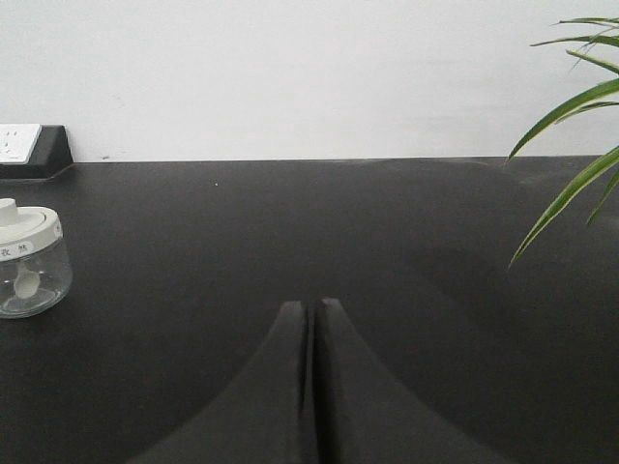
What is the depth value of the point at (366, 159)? 85.2 cm.
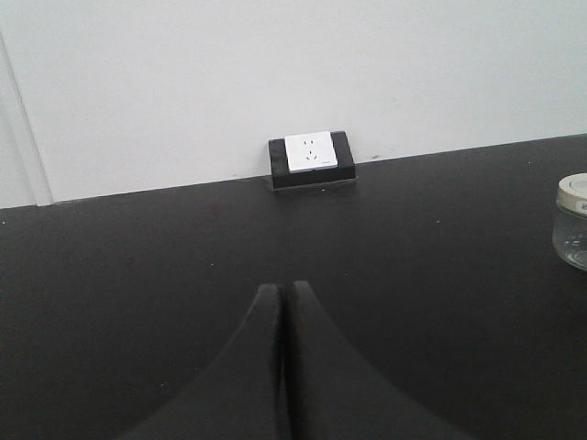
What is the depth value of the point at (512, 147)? 84.2 cm.
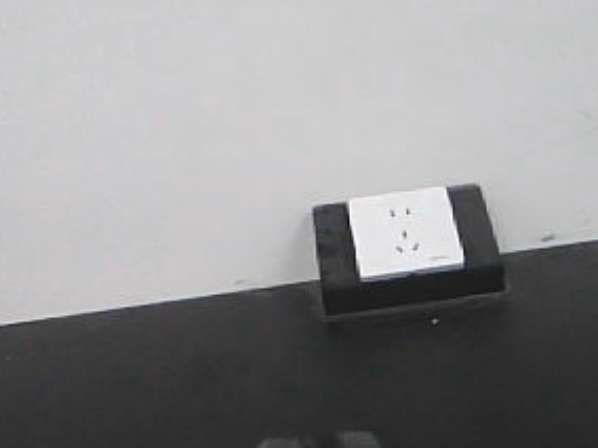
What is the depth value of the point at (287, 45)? 83.7 cm.
